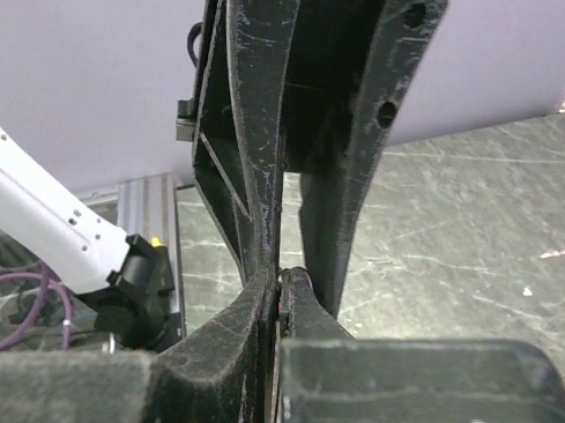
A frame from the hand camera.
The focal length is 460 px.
Q: The surface at 98,234 to the surface at 346,312, how far? Reply in plain English.
A: Best guess: 30.5 cm.
Q: From the camera's point of view, which is nearer: the surface at 98,234 or the surface at 409,257? Reply in plain English.
A: The surface at 98,234 is closer.
Q: Quick one: depth of the surface at 138,34? Reply in plain English.
A: The surface at 138,34 sits about 60.8 cm away.
Q: Which of the surface at 513,158 or the surface at 482,275 is the shorter distance from the camera? Reply in plain English.
A: The nearer one is the surface at 482,275.
Q: What depth would a depth sensor at the camera report for the surface at 525,150? Reply in plain English.
A: Somewhere near 74.6 cm.
Q: Is the surface at 346,312 less than 40 cm from the camera?
A: no
